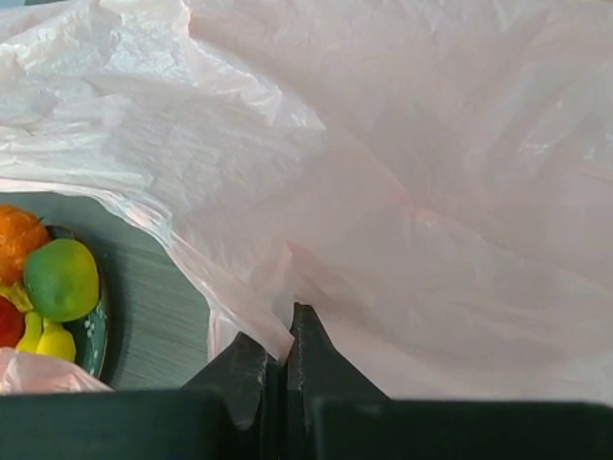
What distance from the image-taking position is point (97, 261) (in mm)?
497

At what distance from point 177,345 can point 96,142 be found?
35.6cm

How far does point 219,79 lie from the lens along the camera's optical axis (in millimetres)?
153

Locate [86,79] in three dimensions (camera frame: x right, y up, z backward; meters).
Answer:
(-0.060, 0.041, -0.147)

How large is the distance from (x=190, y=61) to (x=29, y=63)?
43 millimetres

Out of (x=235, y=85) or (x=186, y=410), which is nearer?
(x=186, y=410)

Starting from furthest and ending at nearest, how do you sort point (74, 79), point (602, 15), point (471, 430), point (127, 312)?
point (127, 312) → point (602, 15) → point (74, 79) → point (471, 430)

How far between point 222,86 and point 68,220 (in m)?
0.476

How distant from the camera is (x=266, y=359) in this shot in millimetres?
99

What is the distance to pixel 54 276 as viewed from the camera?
45.7cm

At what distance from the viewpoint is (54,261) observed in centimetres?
46.1

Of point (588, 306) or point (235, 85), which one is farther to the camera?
point (588, 306)

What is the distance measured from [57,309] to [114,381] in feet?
0.288

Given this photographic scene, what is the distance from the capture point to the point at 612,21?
0.728 feet

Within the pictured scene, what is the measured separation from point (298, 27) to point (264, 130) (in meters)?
0.048

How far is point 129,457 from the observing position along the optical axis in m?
0.032

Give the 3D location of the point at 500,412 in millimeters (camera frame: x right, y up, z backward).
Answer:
(12, -12, -35)

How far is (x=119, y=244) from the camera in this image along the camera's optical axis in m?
0.523

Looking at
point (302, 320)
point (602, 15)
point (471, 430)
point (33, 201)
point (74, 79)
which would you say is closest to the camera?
point (471, 430)

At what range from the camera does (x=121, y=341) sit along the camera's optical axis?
500mm

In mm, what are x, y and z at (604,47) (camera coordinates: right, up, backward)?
(121, 74, -224)

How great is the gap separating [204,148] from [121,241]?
41.1 centimetres
